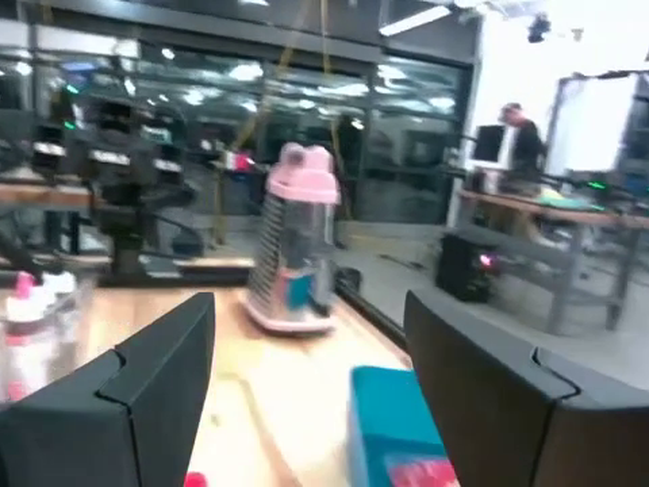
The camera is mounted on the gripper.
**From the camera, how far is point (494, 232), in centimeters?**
Estimated at 384.8 cm.

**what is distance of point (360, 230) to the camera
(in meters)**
Estimated at 5.152 m.

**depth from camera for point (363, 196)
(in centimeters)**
About 509.3 cm.

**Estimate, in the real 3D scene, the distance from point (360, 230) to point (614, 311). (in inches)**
My estimate is 98.6 in.

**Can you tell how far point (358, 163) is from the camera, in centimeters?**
The depth is 498.0 cm.

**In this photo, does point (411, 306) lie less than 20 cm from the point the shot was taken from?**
Yep.

